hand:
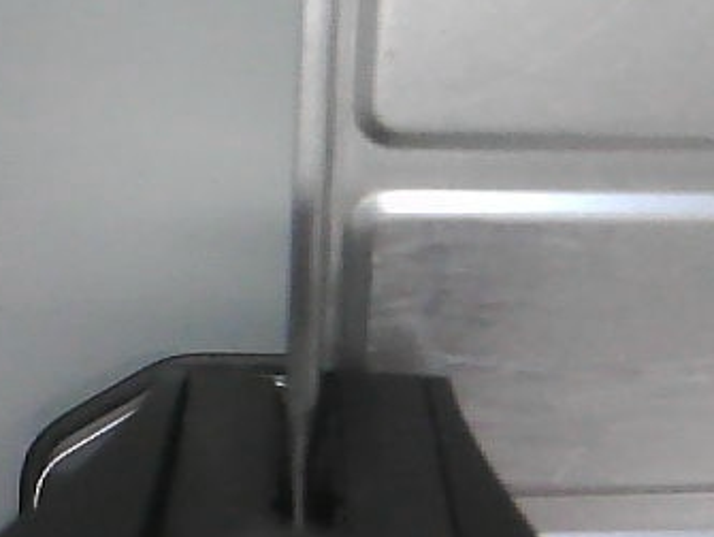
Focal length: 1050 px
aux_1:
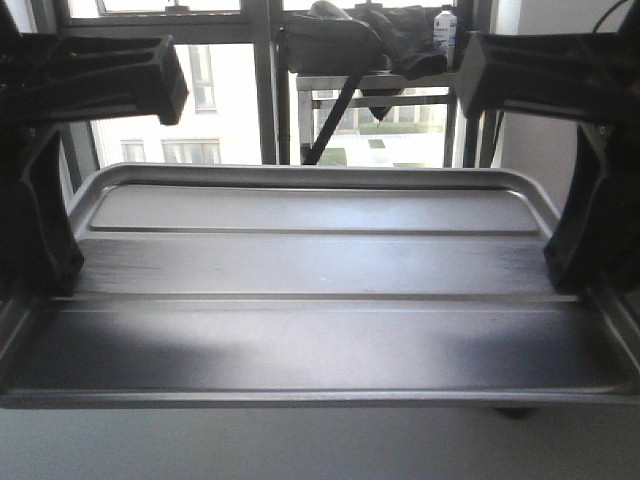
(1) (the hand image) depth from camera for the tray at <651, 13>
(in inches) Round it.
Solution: 5 in or so.
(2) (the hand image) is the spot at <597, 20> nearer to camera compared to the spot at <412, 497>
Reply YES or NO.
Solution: NO
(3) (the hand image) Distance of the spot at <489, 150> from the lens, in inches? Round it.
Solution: I'd say 5 in.
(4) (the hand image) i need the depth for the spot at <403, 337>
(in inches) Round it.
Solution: The spot at <403, 337> sits about 5 in away.
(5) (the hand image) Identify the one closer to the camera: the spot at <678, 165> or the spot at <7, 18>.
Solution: It looks like the spot at <678, 165> is nearer.
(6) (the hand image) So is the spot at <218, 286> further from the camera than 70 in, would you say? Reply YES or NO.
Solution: NO
